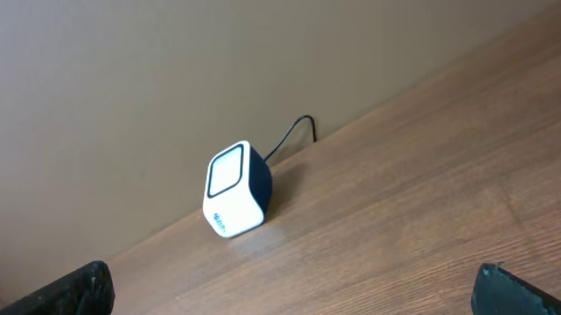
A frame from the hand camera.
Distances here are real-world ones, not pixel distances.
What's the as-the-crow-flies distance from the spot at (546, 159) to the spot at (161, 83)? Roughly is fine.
557 mm
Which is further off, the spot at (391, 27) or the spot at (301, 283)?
the spot at (391, 27)
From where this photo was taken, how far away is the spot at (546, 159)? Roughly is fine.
317 mm
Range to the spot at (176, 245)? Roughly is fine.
681 mm
